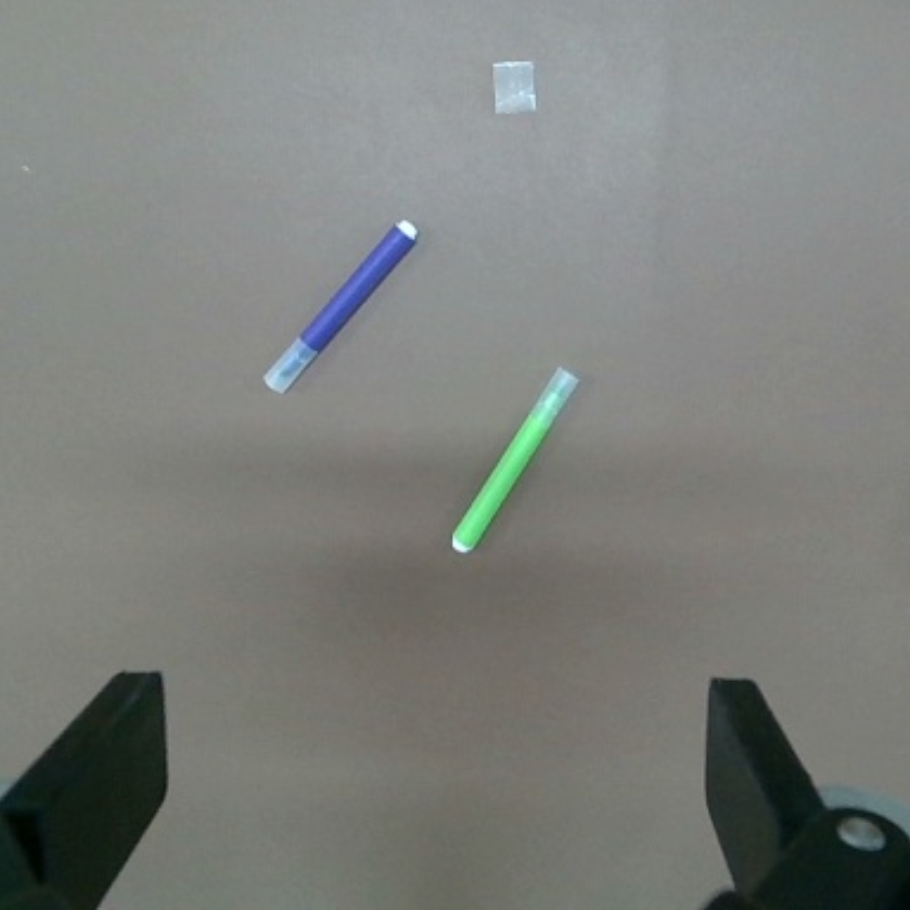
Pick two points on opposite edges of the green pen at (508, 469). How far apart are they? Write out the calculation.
Real span ≈ 13.2 cm
Endpoints: (457, 551), (569, 372)
Apparent span = √((569 − 457)² + (551 − 372)²) = 211 px
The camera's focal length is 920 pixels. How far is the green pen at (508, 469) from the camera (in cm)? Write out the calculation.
Depth = focal length × real span / apparent span = 920 × 13.2 / 211 = 57.6 cm
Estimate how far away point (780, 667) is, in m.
0.596
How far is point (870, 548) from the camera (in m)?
0.586
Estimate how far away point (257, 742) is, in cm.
60.2
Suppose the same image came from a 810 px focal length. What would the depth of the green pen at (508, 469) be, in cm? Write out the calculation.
Depth = focal length × real span / apparent span = 810 × 13.2 / 211 = 50.7 cm
